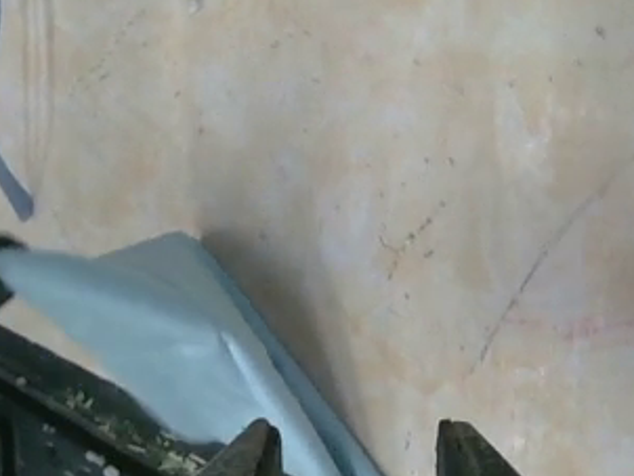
The depth of point (91, 193) is 37.8 centimetres.
Point (326, 470) lies at roughly 25.8 centimetres from the camera.
The camera depth at point (315, 441) is 25.9 centimetres.
Of point (250, 342) and point (557, 193), the more distant from the viewpoint is point (250, 342).
